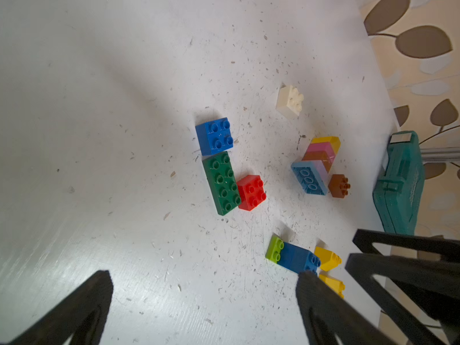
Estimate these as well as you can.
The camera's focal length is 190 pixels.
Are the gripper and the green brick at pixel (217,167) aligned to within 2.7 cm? Yes.
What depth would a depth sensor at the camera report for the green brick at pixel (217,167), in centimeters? 21.0
